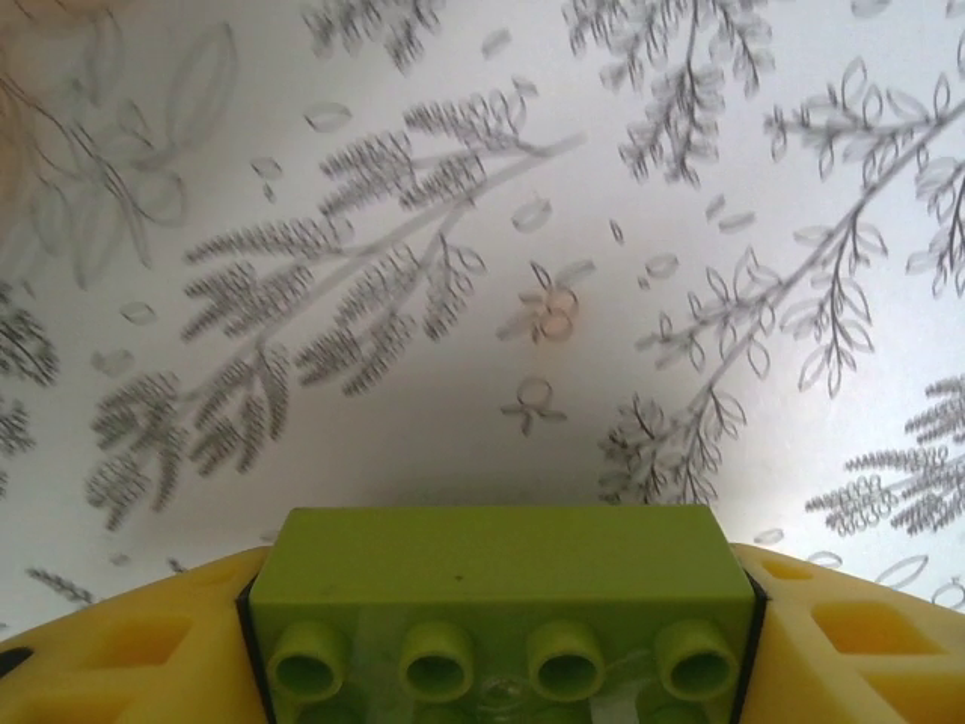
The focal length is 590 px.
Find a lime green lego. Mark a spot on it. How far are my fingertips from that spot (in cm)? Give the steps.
Where the fingertips would meet: pixel (498, 577), depth: about 9.4 cm
Lime green lego: pixel (397, 614), depth: about 7.1 cm
Forward = object depth - fingertip depth = 7.1 - 9.4 = -2.3 cm
Right of the fingertips: about -1.3 cm
Down from the fingertips: about -0.4 cm
Total distance = sqrt(forward^2 + right^2 + down^2) = sqrt((-2.3)^2 + (-1.3)^2 + (-0.4)^2) = 2.7 cm
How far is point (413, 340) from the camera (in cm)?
10.3
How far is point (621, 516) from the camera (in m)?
0.09
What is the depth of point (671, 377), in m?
0.10
